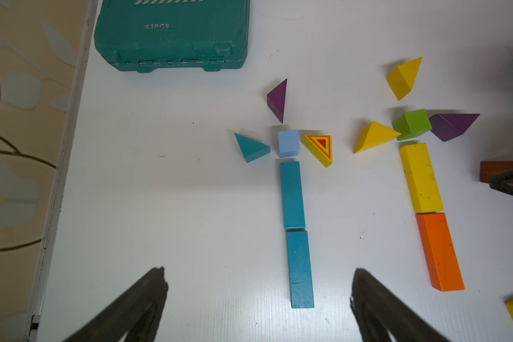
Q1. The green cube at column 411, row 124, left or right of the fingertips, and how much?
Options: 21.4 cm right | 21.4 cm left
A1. 21.4 cm right

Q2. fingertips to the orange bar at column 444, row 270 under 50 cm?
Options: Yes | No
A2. Yes

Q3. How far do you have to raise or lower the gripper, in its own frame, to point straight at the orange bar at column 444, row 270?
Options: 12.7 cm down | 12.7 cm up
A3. 12.7 cm down

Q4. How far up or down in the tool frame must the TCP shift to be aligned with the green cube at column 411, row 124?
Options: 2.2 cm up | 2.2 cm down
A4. 2.2 cm up

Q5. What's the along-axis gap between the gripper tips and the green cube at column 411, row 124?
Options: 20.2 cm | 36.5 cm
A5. 20.2 cm

